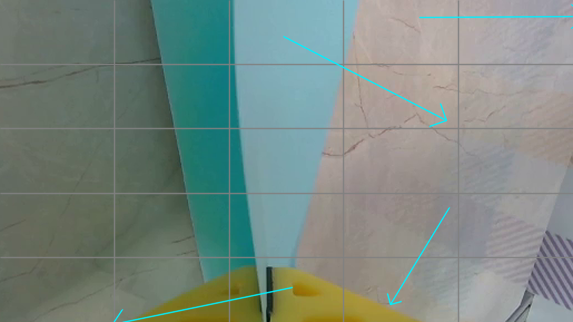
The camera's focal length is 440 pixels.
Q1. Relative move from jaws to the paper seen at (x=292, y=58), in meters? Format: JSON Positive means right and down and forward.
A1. {"right_m": 0.007, "down_m": -0.036, "forward_m": 0.050}

